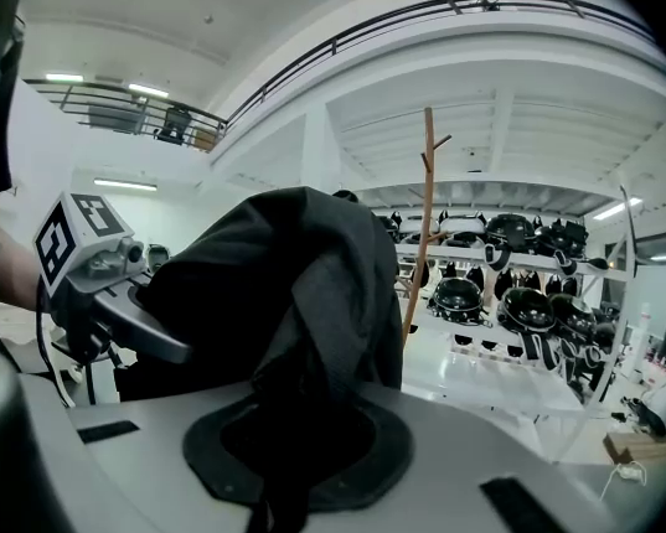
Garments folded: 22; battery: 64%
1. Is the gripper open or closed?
It's hard to tell, because dark cloth hides where the jaws would meet.
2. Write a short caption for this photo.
Black fabric hangs in front of a wrist camera in a white room with shelves of dark gear.
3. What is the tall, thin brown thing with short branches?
A wooden coat stand
4. Which of the surface at (158, 229) or the coat rack at (428, 189) is the shorter distance from the camera?
The coat rack at (428, 189) is in front.
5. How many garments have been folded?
22 garments
6. Need depth of the surface at (419, 384) from the camera. Answer in millimetres.
I'd say 1043 mm.
7. How far is the coat rack at (428, 189) to the surface at (344, 275)? Answer in millimetres.
802 mm
